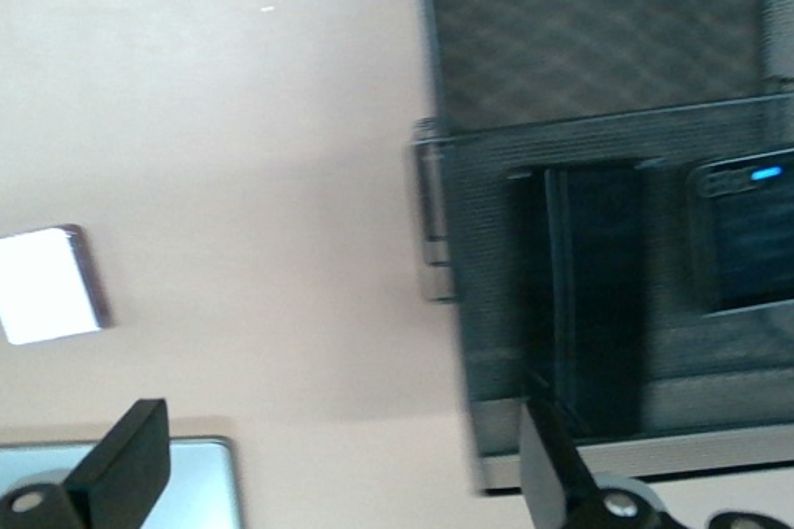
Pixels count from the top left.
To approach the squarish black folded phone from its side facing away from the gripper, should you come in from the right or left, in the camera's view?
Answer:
Right.
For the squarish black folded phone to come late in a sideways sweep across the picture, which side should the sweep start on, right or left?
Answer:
Left.
